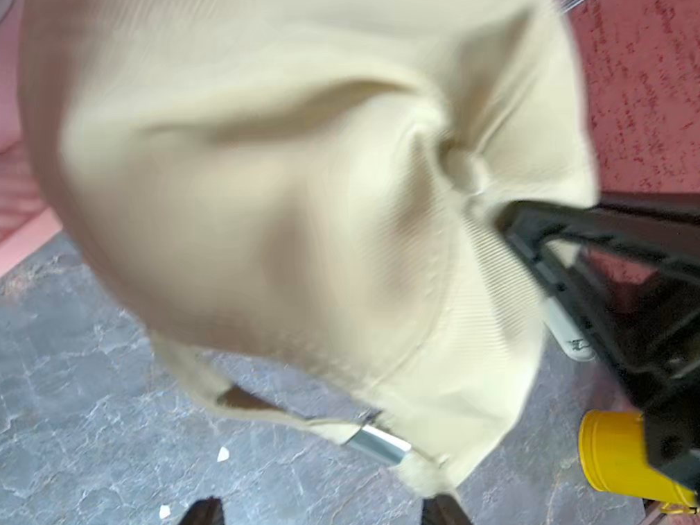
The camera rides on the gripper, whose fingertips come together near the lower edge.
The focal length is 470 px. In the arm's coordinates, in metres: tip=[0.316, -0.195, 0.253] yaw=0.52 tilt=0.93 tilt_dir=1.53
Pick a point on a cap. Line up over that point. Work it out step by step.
Cap: at (296, 165)
Going straight down, the gripper lands at: (94, 437)
Offset right in the picture ≈ -0.013 m (measured in the arm's xy plane; from this camera angle, the point appears right of the landing spot)
Offset up in the picture ≈ 0.066 m
Picture right, in the arm's axes = (cos(yaw), sin(yaw)) = (cos(0.52), sin(0.52)) = (0.868, 0.497)
Picture up, in the arm's axes = (-sin(yaw), cos(yaw)) = (-0.497, 0.868)
Move = offset right × picture right + offset up × picture up = -0.013 × (0.868, 0.497) + 0.066 × (-0.497, 0.868) = (-0.044, 0.051) m
Target = tip + move = (0.316, -0.195) + (-0.044, 0.051) = (0.272, -0.144) m
Length of the move = √((-0.044)² + 0.051²) = 0.067 m
Lined up before the move (within 0.02 m)? 0.067 ≥ 0.02, so no
